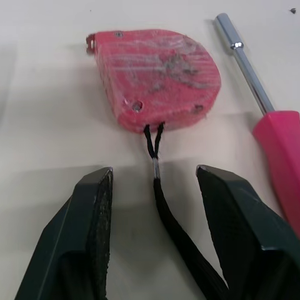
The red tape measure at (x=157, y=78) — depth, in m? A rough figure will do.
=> The camera is 0.12 m from the red tape measure at (x=157, y=78).
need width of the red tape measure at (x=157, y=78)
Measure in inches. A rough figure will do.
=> It's about 2 in across.
